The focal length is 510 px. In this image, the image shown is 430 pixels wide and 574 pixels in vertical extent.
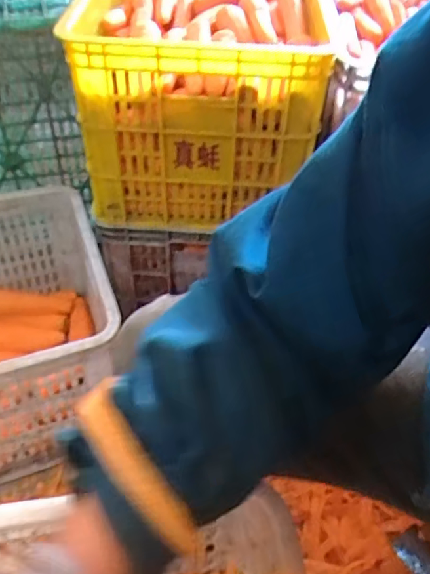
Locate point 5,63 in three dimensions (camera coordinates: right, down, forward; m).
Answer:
(-0.390, -0.415, 0.925)

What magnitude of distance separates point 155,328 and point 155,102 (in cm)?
44.7

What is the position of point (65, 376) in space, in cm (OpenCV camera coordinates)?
(-19.9, 11.9, 68.1)

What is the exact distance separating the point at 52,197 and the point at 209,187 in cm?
30.6

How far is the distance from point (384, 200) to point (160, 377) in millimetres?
139

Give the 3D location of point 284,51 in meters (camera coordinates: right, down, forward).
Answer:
(0.082, -0.275, 0.577)

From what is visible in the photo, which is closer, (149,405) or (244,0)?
(149,405)

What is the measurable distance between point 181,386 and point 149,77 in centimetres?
49.9

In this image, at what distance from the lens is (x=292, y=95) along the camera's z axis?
2.097 ft

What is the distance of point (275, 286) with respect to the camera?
0.281 m

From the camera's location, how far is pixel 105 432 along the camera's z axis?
258 mm

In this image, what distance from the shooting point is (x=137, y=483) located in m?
0.249

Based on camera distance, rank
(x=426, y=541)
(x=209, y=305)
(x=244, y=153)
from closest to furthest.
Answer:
(x=209, y=305) → (x=426, y=541) → (x=244, y=153)

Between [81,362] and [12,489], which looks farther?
[12,489]

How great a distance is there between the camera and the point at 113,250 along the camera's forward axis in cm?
89.6

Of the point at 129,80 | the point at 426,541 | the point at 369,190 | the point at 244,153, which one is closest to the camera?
the point at 369,190

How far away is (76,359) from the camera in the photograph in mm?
655

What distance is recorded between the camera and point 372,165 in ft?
0.777

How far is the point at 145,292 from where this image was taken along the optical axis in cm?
91.2

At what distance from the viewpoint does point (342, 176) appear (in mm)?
259

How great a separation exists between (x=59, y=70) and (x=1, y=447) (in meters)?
0.770

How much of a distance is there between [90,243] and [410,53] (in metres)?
0.640

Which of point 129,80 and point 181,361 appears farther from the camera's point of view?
point 129,80
